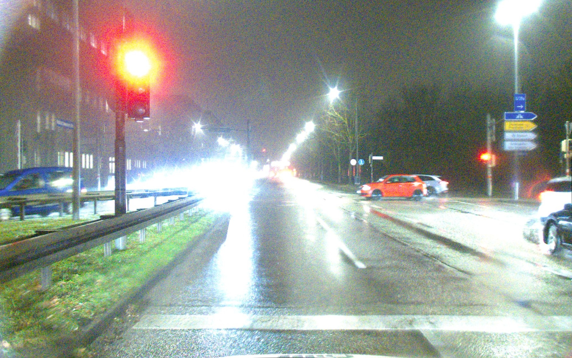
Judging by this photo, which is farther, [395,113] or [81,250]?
[395,113]

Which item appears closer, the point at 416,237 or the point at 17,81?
the point at 416,237

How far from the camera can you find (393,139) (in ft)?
249

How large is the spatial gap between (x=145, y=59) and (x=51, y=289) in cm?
447

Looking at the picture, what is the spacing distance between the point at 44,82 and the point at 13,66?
18.2ft

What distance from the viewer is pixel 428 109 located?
69.9 m

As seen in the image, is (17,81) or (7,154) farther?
(17,81)

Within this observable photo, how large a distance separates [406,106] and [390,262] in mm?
63724

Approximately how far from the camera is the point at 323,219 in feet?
54.5

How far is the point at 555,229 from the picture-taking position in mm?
9919

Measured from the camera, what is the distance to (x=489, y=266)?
833 centimetres

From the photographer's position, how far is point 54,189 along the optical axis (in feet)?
56.8

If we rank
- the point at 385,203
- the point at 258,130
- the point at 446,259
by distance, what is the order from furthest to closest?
the point at 258,130, the point at 385,203, the point at 446,259

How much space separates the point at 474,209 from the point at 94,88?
56.1 m

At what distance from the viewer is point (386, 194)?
27.7 m

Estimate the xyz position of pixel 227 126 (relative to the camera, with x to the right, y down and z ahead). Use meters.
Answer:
(-5.97, -4.41, 45.41)

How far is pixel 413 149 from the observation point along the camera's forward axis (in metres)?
70.6

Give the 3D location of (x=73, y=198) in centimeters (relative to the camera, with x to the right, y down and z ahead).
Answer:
(-660, 66, 1460)

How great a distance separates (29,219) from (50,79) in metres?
49.5

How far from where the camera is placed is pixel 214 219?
14.6 m

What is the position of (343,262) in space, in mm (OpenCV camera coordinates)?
(960, 1491, 8752)

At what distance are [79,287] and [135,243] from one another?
3.87 metres

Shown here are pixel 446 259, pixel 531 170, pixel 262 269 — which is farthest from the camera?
pixel 531 170
